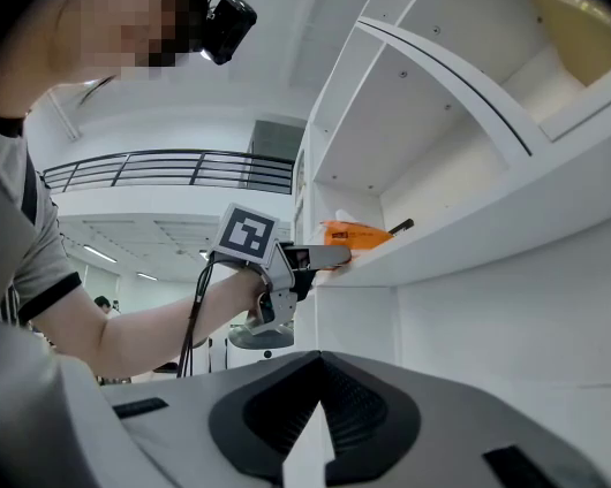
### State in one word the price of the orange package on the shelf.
Unknown

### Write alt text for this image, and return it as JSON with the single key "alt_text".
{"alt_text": "Wide-angle view of a person's arm with a marker-tagged gripper reaching for an orange package on a white shelf"}

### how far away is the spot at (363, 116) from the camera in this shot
316 mm

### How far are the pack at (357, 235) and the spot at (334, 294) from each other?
190 mm

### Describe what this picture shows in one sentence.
A person wearing a gripper device with a black-and-white square marker on it reaches toward an orange package on a white shelf, in a bright room with a railed upper level.

